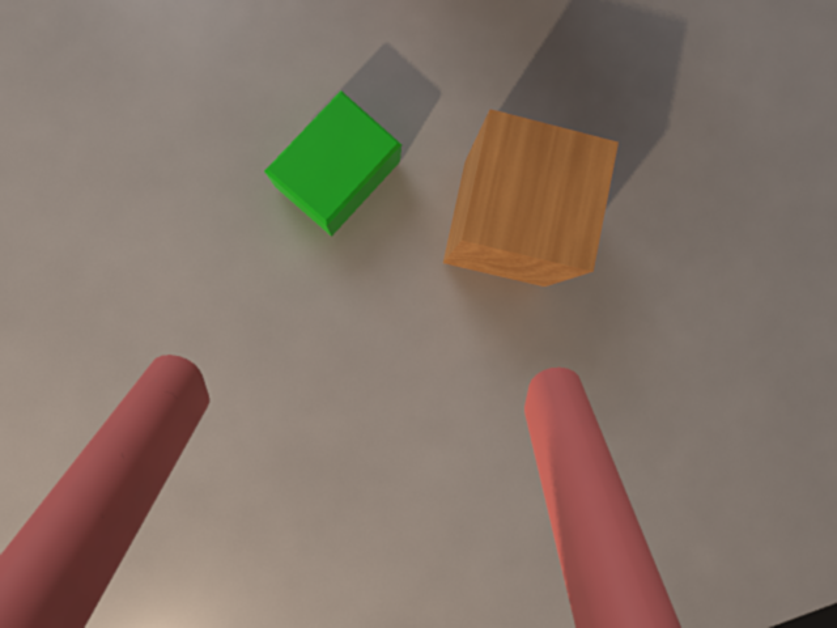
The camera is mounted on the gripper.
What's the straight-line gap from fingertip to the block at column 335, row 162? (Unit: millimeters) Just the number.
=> 120
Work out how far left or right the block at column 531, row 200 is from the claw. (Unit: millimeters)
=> 48 to the right
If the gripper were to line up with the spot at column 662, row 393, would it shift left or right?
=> right
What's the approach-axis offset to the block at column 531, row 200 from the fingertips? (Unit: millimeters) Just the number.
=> 89
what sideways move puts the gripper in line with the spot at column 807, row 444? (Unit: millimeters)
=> 191 to the right
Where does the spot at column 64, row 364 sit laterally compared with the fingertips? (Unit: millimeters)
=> 138 to the left
